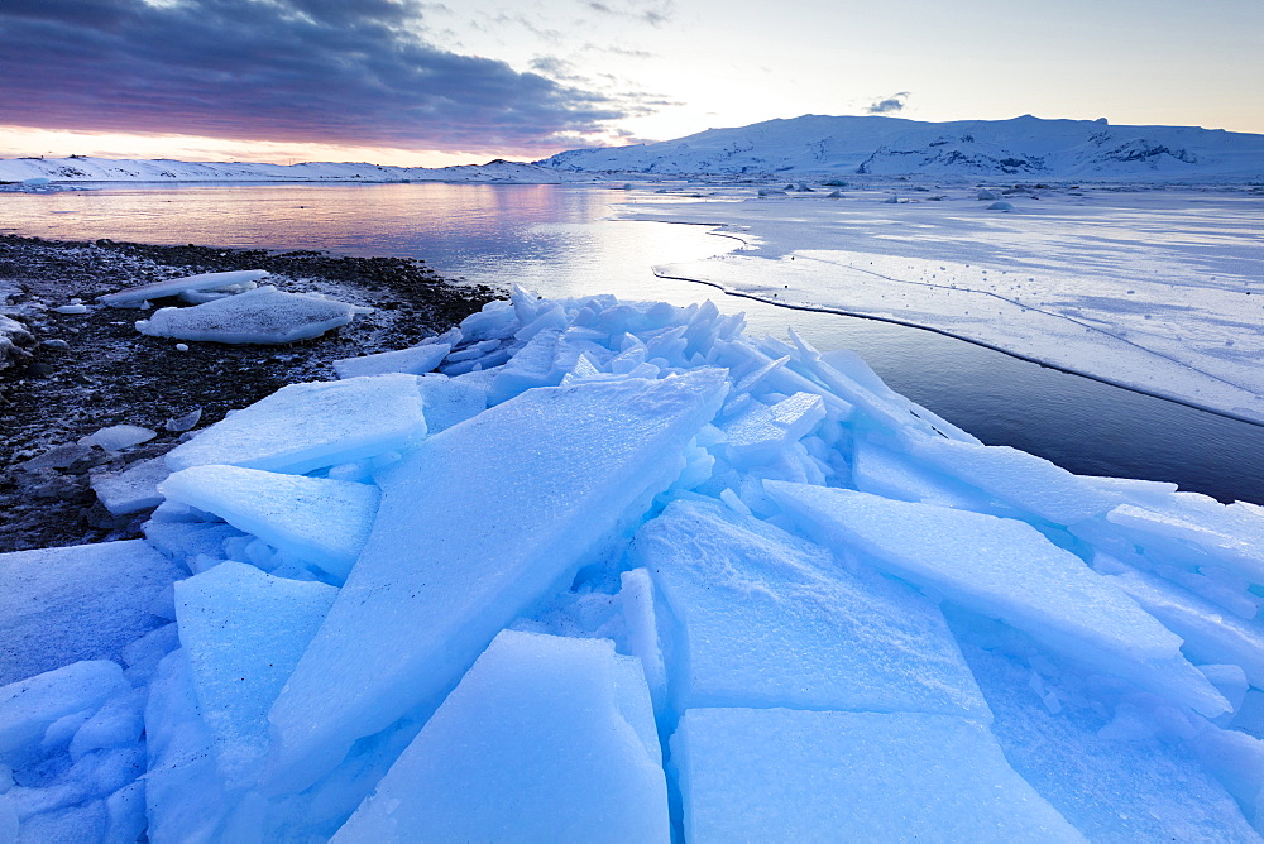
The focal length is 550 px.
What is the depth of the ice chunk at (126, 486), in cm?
252.0
